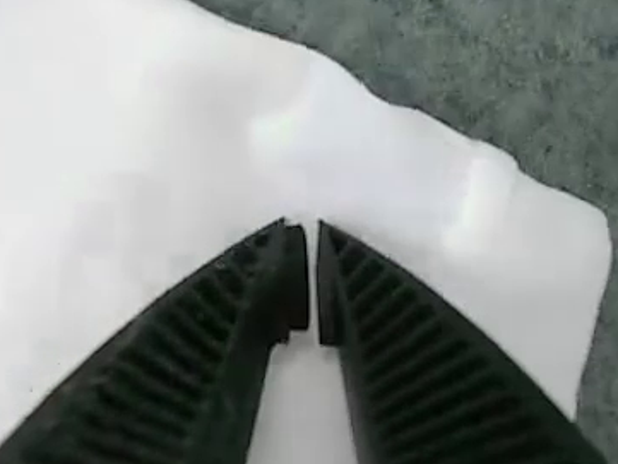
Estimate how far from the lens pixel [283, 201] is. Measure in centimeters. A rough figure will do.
Along the camera's viewing axis, pixel [283, 201] is 14 cm out.
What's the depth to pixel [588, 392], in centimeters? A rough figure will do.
The range from the camera to pixel [588, 392] is 16 cm.
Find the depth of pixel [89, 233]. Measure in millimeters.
The camera sees pixel [89, 233] at a depth of 137 mm.
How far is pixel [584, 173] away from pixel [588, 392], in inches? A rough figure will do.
The Euclidean distance from pixel [584, 173] to pixel [588, 392] measures 2 in.
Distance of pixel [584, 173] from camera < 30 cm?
yes
